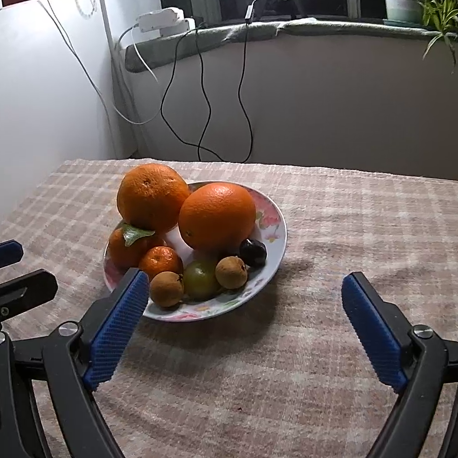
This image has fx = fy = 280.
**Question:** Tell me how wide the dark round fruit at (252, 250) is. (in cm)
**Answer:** 2.3 cm.

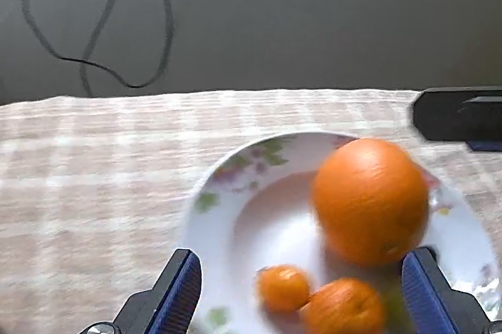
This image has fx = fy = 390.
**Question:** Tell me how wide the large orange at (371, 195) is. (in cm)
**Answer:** 5.9 cm.

